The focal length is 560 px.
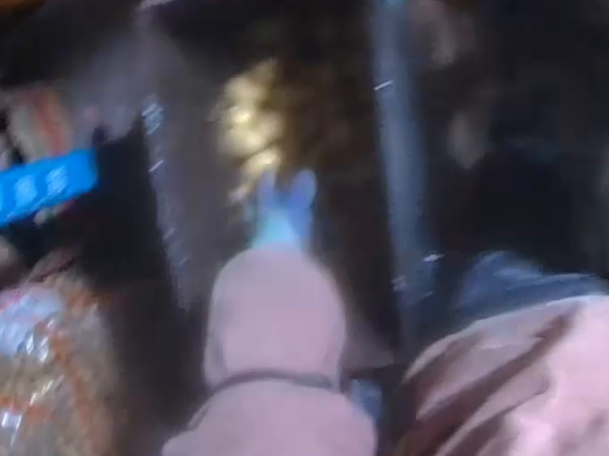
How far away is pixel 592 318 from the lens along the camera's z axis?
0.971 ft

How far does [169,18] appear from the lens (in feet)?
3.619

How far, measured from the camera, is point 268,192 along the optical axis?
62.6 cm

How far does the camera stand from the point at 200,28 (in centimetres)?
108.7
